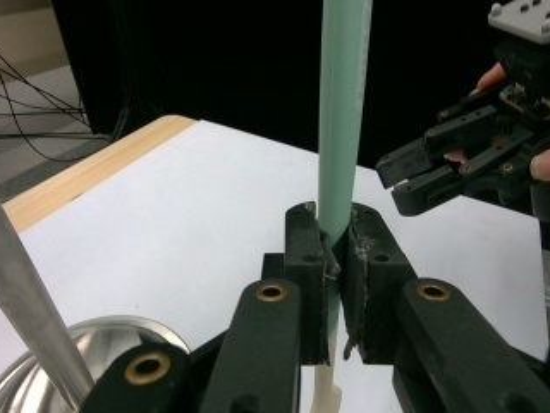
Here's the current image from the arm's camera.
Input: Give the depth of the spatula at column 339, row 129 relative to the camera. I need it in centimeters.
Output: 8.0
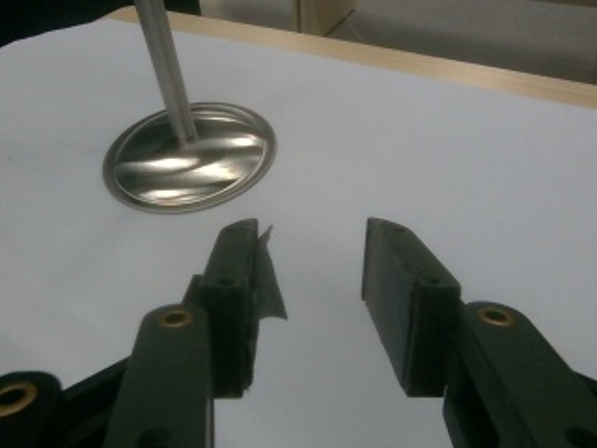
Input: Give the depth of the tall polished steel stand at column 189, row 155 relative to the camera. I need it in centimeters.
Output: 31.9
